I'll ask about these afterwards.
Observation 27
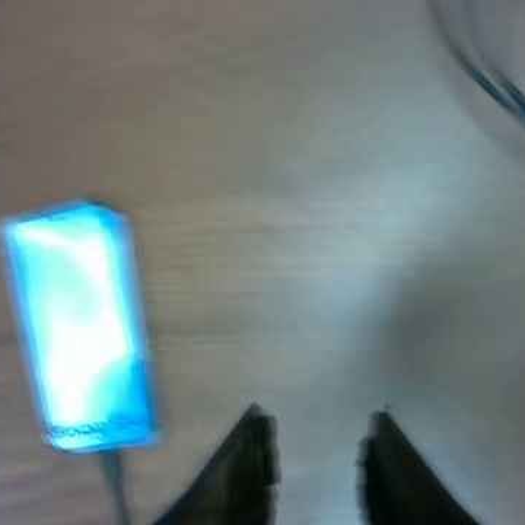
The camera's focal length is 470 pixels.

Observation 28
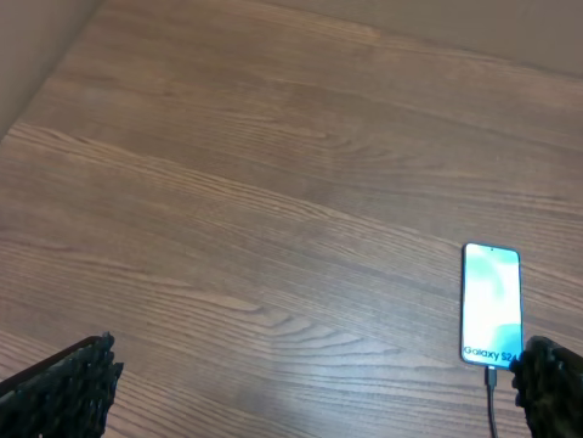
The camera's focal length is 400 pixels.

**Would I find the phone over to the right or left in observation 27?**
left

